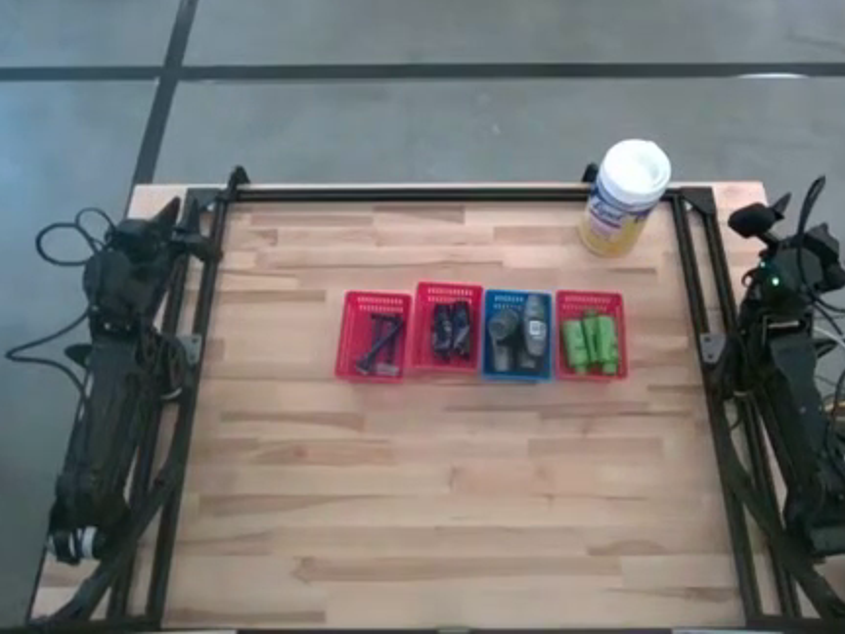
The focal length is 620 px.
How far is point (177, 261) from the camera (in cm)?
94.4
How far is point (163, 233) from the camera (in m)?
0.980
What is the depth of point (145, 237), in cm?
88.4
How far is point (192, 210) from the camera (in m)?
0.968
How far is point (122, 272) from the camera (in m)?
0.823
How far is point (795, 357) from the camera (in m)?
0.845
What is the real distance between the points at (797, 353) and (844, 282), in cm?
15.9
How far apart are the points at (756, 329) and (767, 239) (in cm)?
15.7
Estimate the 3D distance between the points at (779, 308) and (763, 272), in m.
0.076
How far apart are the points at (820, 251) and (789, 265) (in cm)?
8.0
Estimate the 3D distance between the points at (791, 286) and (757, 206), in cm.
15.3
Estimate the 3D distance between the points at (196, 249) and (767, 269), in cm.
83.1
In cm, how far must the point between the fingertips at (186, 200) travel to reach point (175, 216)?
3.1
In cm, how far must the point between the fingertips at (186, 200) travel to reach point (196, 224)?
4.8
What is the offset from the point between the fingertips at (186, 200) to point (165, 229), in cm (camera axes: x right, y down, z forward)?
-3.0, 4.8, -1.1
